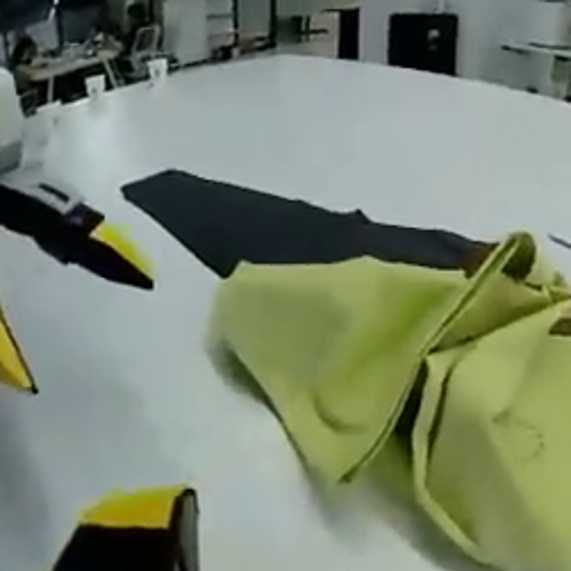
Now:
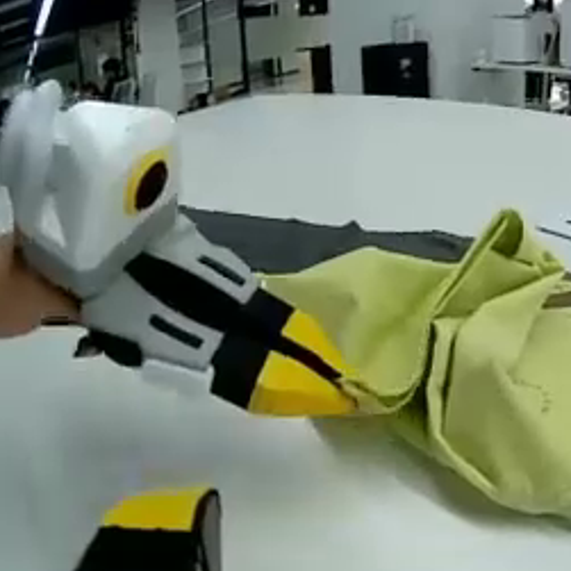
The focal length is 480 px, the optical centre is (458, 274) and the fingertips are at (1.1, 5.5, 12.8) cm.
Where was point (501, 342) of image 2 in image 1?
[497, 379]
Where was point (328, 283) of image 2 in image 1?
[322, 290]
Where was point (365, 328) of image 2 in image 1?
[355, 345]
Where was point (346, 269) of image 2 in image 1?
[343, 278]
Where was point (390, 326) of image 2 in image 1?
[381, 346]
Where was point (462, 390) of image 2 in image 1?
[451, 434]
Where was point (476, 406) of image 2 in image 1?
[463, 452]
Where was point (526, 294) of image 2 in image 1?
[531, 323]
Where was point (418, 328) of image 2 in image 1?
[410, 355]
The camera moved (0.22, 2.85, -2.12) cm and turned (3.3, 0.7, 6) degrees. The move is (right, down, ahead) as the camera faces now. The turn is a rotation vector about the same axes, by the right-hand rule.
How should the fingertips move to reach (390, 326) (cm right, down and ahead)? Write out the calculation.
Match in image 1: (381, 346)
Lens distortion: small
With the camera's turn undone = (381, 346) rotated by (-3.3, -0.7, -6) degrees = (384, 383)
Shift in y = 383 − 326 = 57 px
Pixels from centre = 383 − 274 = 109 px
Depth = (focal length × move down − pixels from centre × move ahead) / shift = (480 × 2.85 − 109 × (-2.12)) / 57 = (1368 − (-231.08)) / 57 = 1599.08 / 57 = 28.1 cm
Right of the camera = (x − centre x) × depth / focal length = (390 − 458) × 28.1 / 480 = -4.0 cm
Down from the camera = (y − centre y) × depth / focal length = (326 − 274) × 28.1 / 480 = 3.0 cm
Offset = (right, down, depth) − fingertips = (-4.0, 3.0, 28.1) − (1.1, 5.5, 12.8) = (-5.1, -2.5, 15.3) cm
Between the fingers? no
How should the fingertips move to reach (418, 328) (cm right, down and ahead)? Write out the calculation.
Match in image 1: (410, 355)
Lens distortion: small
With the camera's turn undone = (410, 355) rotated by (-3.3, -0.7, -6) degrees = (414, 389)
Shift in y = 389 − 328 = 61 px
Pixels from centre = 389 − 274 = 115 px
Depth = (focal length × move down − pixels from centre × move ahead) / shift = (480 × 2.85 − 115 × (-2.12)) / 61 = (1368 − (-243.8)) / 61 = 1611.8 / 61 = 26.4 cm
Right of the camera = (x − centre x) × depth / focal length = (418 − 458) × 26.4 / 480 = -2.2 cm
Down from the camera = (y − centre y) × depth / focal length = (328 − 274) × 26.4 / 480 = 3.0 cm
Offset = (right, down, depth) − fingertips = (-2.2, 3.0, 26.4) − (1.1, 5.5, 12.8) = (-3.3, -2.5, 13.6) cm
Between the fingers? no
